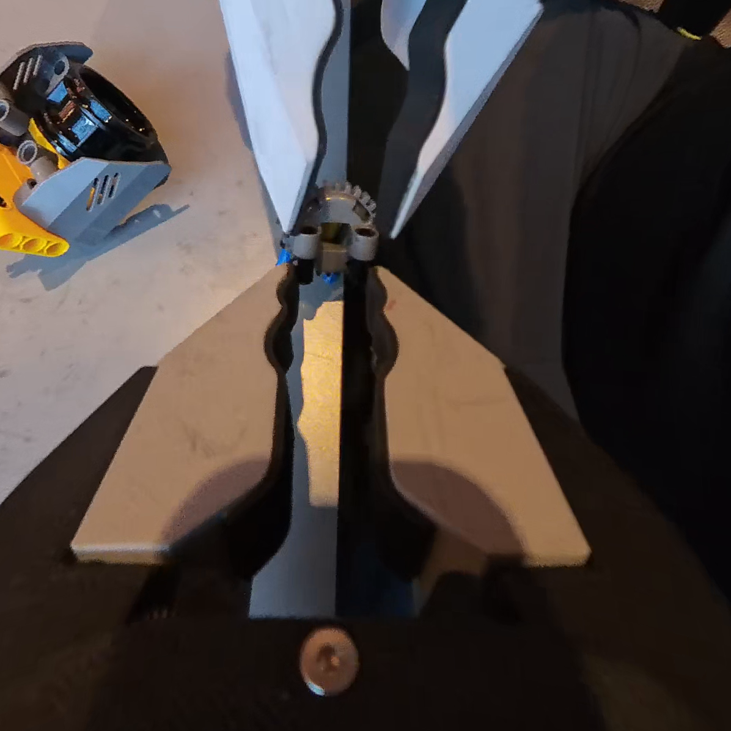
I want to know how far the spot at pixel column 427, row 29 is from the camera. Answer in meters. Roughly is fine. Number only.
Answer:
0.11
How far is the spot at pixel column 496, row 128 from the spot at pixel column 170, row 390? Answer in meters. Roughly is fine. Number only.
Answer:
0.25
what is distance between the spot at pixel column 84, row 504 and the spot at pixel column 427, row 29
Answer in meters. Roughly is fine. Number only.
Answer:
0.12
